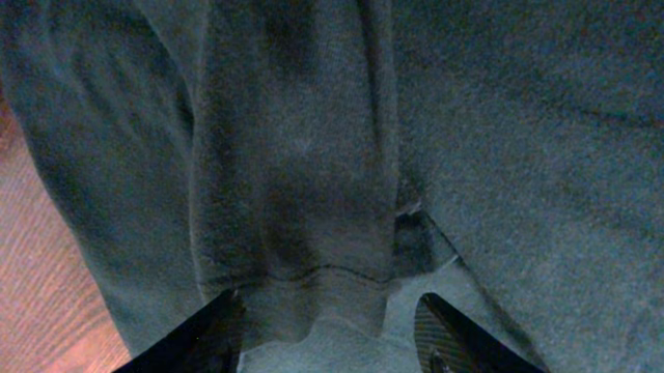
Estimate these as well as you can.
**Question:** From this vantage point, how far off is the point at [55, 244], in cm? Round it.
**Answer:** 16

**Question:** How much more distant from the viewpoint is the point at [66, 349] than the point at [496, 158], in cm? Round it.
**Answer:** 8

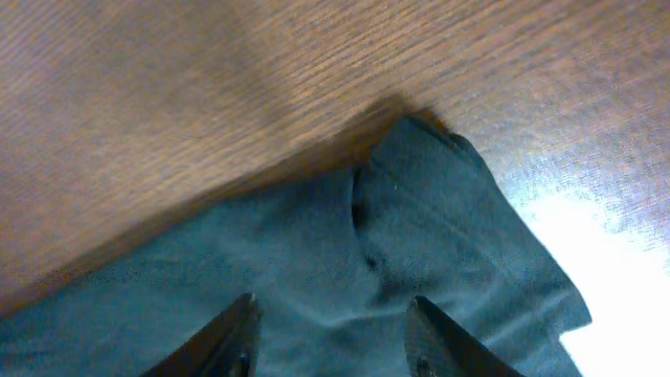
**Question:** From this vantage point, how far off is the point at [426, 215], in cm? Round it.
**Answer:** 15

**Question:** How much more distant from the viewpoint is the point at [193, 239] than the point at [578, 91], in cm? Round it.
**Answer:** 4

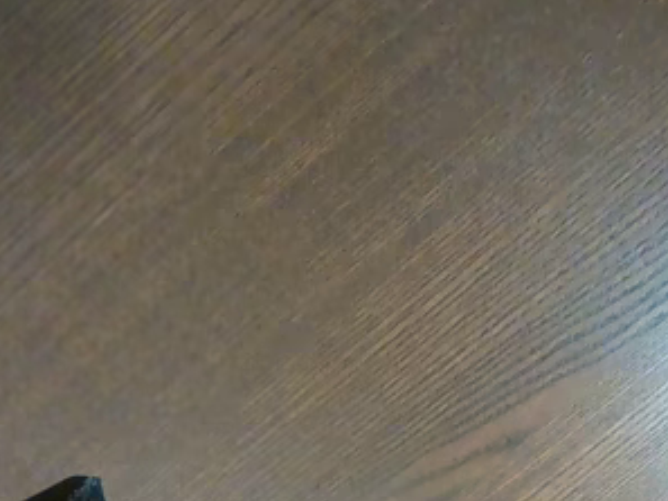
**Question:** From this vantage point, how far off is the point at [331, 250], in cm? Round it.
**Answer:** 28

